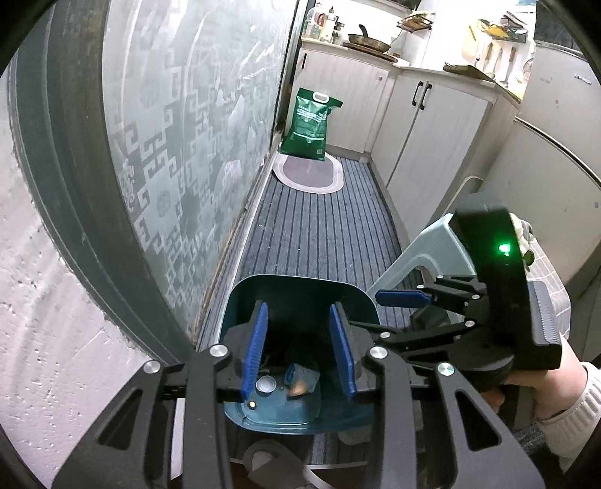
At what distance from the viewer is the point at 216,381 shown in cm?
6.5

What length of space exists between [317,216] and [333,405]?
70.1cm

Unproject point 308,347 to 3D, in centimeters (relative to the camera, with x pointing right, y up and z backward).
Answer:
(2.5, -22.6, -50.2)

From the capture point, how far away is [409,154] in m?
0.876

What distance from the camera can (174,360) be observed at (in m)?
0.239

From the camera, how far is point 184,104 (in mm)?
187

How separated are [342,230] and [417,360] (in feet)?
2.645

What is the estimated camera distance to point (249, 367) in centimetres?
7.7

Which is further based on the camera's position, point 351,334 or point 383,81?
point 383,81

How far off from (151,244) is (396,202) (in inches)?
39.14

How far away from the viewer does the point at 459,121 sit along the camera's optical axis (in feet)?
1.708

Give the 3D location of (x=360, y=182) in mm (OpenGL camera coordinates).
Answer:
(348, 375, -1223)

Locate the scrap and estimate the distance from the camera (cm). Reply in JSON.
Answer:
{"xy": [302, 380], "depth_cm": 47.0}

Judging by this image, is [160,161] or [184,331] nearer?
[160,161]

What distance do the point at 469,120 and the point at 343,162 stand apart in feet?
3.120

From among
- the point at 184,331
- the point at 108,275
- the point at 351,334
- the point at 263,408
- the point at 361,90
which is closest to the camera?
the point at 351,334

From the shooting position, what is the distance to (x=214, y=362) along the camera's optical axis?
0.070 metres

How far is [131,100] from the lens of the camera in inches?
4.26
